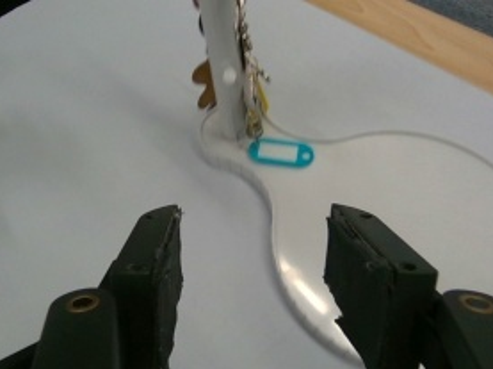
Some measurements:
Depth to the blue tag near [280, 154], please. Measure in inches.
~11.4 in.

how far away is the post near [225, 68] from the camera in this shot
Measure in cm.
~24.1 cm.

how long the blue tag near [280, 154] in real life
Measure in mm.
~48 mm.

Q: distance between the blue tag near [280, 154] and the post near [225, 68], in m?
~0.078 m.

